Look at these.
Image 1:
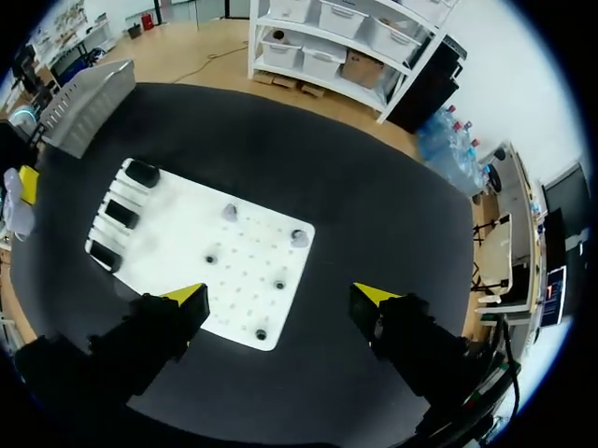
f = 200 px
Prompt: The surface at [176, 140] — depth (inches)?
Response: 9.9

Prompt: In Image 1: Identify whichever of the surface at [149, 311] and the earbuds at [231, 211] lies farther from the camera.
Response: earbuds at [231, 211]

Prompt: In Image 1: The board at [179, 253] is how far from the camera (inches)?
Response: 7.9

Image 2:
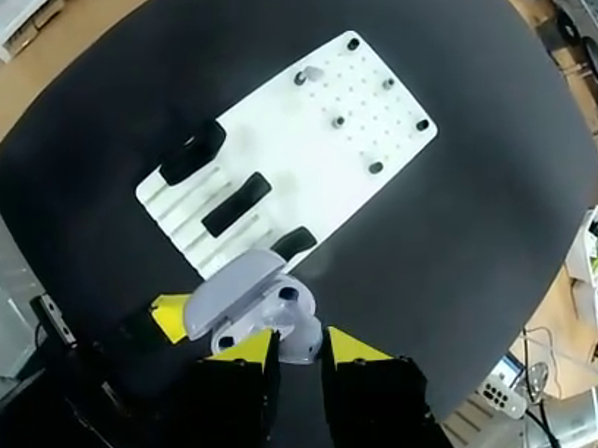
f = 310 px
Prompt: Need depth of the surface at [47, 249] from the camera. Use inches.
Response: 10.1

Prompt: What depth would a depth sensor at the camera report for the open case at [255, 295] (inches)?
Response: 4.6

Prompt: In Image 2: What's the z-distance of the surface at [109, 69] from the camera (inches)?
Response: 10.5

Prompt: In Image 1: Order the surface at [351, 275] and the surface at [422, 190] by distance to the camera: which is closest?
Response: surface at [351, 275]

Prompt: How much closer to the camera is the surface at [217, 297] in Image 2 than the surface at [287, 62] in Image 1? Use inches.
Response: 40.7

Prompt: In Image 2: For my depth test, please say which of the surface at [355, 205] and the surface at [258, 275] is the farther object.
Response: surface at [355, 205]

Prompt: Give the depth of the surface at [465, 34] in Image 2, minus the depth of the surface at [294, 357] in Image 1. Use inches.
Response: 5.9

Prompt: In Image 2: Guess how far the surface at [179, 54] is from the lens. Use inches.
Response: 11.1

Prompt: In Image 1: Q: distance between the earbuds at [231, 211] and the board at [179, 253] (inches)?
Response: 3.3

